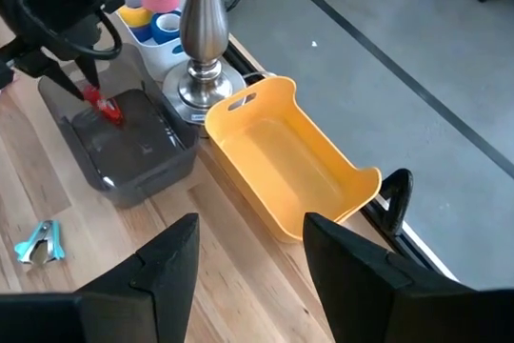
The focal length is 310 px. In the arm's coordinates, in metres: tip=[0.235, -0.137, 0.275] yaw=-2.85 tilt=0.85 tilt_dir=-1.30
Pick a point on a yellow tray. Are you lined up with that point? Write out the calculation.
Yellow tray: pixel (291, 163)
Spot straight below the gripper: (229, 303)
Error right in the image ≈ 0.090 m
Error up in the image ≈ 0.188 m
Image right, in the arm's axes = (cos(yaw), sin(yaw)) = (cos(-2.85), sin(-2.85)) = (-0.958, -0.287)
Image up, in the arm's axes = (-sin(yaw), cos(yaw)) = (0.287, -0.958)
Move = error right × image right + error up × image up = 0.090 × (-0.958, -0.287) + 0.188 × (0.287, -0.958) = (-0.032, -0.206) m
Target = tip + move = (0.235, -0.137) + (-0.032, -0.206) = (0.203, -0.343) m
Distance to move = √((-0.032)² + (-0.206)²) = 0.208 m
Lined up (within 0.02 m)? 0.208 ≥ 0.02, so no
